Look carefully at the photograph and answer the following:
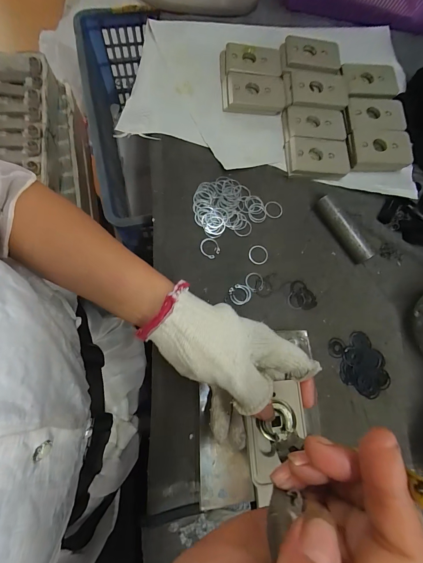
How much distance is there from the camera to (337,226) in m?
0.347

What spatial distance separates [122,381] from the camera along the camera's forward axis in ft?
1.082

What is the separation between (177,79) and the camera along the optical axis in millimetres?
395

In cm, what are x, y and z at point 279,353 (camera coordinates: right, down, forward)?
(5.7, 6.0, 23.7)

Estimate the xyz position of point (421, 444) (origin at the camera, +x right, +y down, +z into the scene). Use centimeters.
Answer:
(22.9, 17.9, 31.0)

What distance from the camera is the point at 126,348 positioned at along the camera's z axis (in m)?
0.365

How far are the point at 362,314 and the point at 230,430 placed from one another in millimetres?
212

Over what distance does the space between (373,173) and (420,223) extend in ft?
0.291

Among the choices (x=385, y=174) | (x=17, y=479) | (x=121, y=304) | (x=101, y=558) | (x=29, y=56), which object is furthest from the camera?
(x=29, y=56)

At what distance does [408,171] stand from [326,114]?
0.449 ft

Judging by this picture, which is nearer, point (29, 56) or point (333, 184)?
point (333, 184)

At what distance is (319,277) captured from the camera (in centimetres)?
34.8

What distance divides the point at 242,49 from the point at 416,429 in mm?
527

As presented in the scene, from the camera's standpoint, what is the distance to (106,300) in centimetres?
24.8

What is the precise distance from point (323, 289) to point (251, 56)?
0.334 meters

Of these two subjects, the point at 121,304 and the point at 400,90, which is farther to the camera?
the point at 400,90

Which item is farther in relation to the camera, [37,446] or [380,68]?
[380,68]

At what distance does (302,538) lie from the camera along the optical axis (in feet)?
0.324

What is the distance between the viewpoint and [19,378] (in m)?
0.173

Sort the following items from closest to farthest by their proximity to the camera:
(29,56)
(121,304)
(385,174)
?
1. (121,304)
2. (385,174)
3. (29,56)

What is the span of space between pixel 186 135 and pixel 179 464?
375mm

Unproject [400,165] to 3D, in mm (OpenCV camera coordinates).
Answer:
(250, -154, 377)

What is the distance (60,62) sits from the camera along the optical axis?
777 millimetres
